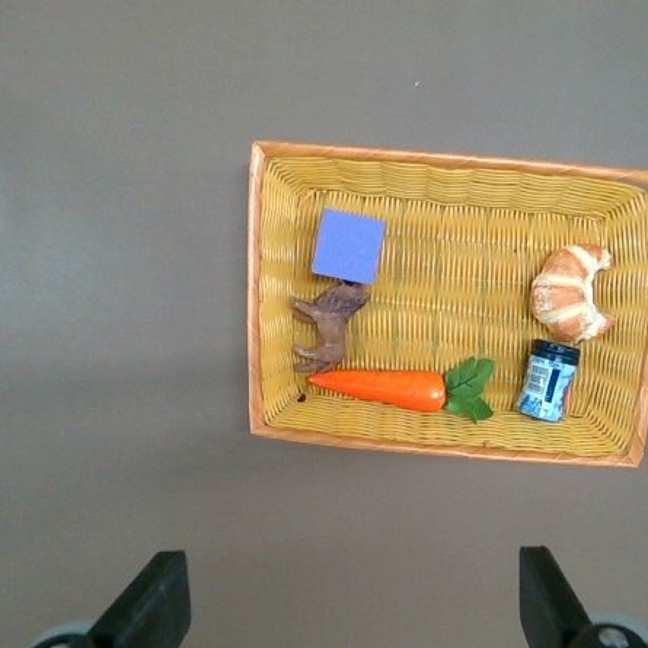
Would making a life-size cutout of the orange-yellow basket near <475, 224> as large as the purple cube near <350, 239> really is require scaling it up?

no

Mirror the photo across its vertical centre line. From the toy carrot, which way is the croissant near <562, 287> now, left or right?

left

If both were moved onto an empty tray, which would take up more of its surface, the purple cube near <350, 239> or the orange-yellow basket near <475, 224>?

the orange-yellow basket

If the gripper were lined up over the croissant but meant to reach the toy carrot, which way should it shift in the image, right or left?

left

Which image direction, left or right, takes a centred tool toward the orange-yellow basket near <475, 224>?

right

